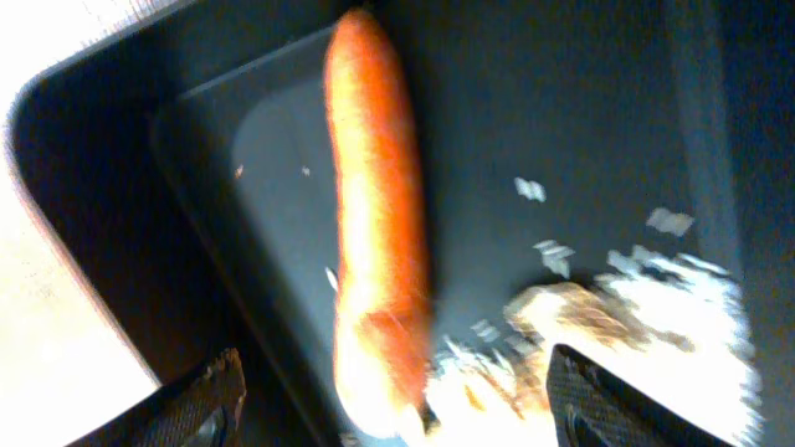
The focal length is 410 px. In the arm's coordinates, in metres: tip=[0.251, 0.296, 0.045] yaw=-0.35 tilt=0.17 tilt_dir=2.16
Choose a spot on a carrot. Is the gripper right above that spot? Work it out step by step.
Carrot: at (381, 330)
Going straight down, the gripper lands at: (411, 286)
Offset right in the picture ≈ -0.009 m
Offset up in the picture ≈ -0.014 m
Picture right, in the arm's axes = (cos(yaw), sin(yaw)) = (cos(-0.35), sin(-0.35)) = (0.939, -0.343)
Picture up, in the arm's axes = (-sin(yaw), cos(yaw)) = (0.343, 0.939)
Move = offset right × picture right + offset up × picture up = -0.009 × (0.939, -0.343) + (-0.014) × (0.343, 0.939) = (-0.013, -0.010) m
Goal = tip + move = (0.251, 0.296) + (-0.013, -0.010) = (0.238, 0.286) m
Length of the move = √((-0.013)² + (-0.010)²) = 0.016 m
Lined up (within 0.02 m)? 0.016 < 0.02, so yes
